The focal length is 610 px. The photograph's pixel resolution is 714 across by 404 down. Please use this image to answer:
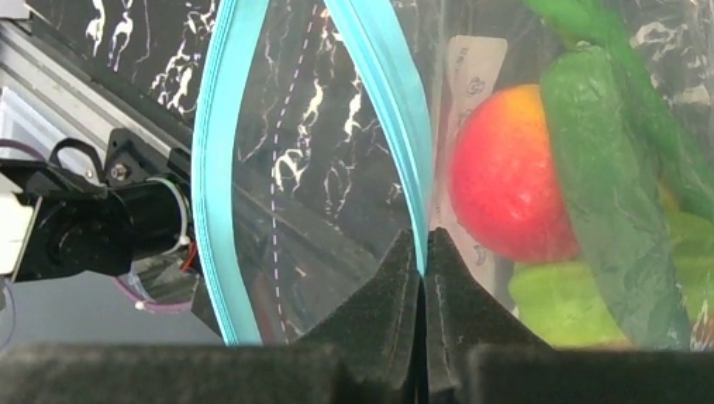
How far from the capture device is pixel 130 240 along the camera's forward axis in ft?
1.571

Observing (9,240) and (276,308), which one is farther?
(276,308)

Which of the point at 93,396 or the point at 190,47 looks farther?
the point at 190,47

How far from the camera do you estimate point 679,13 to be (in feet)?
0.931

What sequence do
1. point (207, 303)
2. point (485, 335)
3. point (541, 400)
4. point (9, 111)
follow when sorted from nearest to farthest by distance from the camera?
1. point (541, 400)
2. point (485, 335)
3. point (207, 303)
4. point (9, 111)

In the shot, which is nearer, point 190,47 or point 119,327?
point 190,47

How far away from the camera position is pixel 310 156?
45.1cm

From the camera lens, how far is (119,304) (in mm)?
634

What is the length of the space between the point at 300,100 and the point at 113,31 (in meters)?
0.224

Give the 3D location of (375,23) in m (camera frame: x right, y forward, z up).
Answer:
(0.004, 0.115, 0.034)

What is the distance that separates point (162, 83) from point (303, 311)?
227 millimetres

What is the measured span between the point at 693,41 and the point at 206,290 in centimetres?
42.8

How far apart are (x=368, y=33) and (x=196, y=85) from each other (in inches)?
16.57

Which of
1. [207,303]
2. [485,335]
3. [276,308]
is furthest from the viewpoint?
[207,303]

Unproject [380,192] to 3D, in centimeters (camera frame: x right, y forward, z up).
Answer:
(1.7, 41.9, 0.7)

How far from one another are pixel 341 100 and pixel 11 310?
558 mm

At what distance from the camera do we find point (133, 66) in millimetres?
554

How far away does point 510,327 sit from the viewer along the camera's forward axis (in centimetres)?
8.5

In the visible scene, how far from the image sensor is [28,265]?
424mm

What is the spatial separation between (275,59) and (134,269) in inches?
10.61

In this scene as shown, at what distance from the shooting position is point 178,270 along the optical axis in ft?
1.860

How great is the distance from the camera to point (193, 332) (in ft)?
1.877

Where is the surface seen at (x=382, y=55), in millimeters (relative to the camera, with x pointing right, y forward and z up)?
(5, 114, 28)
